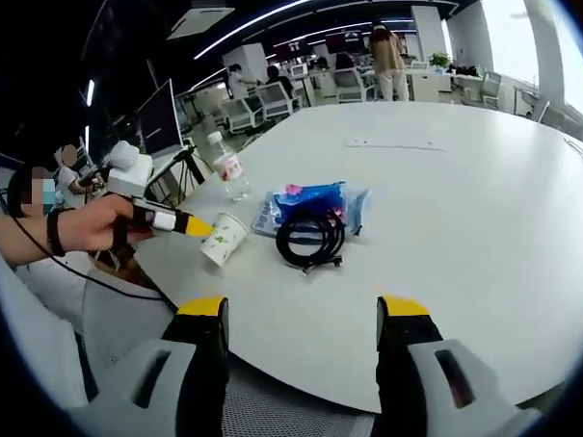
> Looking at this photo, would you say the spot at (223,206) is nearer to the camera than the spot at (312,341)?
no
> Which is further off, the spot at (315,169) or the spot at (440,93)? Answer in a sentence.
Of the pair the spot at (315,169) and the spot at (440,93), the one farther out is the spot at (440,93).
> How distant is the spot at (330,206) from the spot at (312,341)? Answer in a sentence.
Between the spot at (312,341) and the spot at (330,206), the distance is 20.9 centimeters.
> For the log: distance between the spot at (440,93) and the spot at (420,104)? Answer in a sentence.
Between the spot at (440,93) and the spot at (420,104), the distance is 448.1 centimeters.
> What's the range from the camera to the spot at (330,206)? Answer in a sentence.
In this image, the depth of the spot at (330,206) is roughly 32.9 centimeters.
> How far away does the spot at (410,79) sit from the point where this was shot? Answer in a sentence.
The distance between the lens and the spot at (410,79) is 202.8 centimeters.
